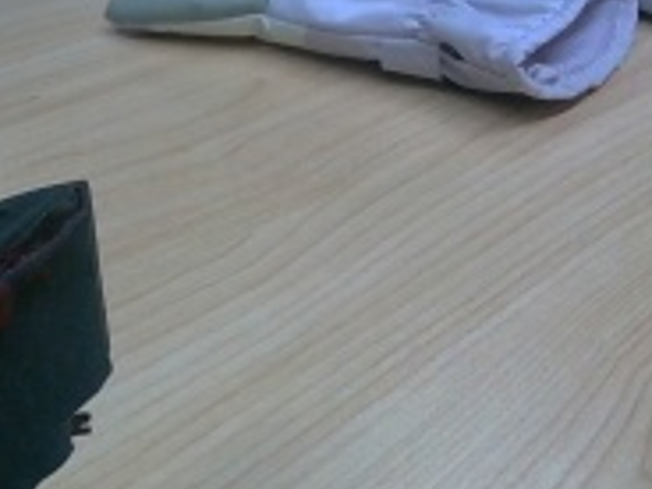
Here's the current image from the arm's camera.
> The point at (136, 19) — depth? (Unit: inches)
About 14.9 in
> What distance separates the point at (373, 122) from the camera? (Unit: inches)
About 11.4 in
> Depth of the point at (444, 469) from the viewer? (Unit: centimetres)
About 16.0 cm
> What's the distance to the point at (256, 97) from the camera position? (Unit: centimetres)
About 31.6 cm
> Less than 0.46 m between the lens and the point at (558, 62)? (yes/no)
Yes
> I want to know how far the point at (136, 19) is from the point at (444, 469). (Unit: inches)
About 11.6 in
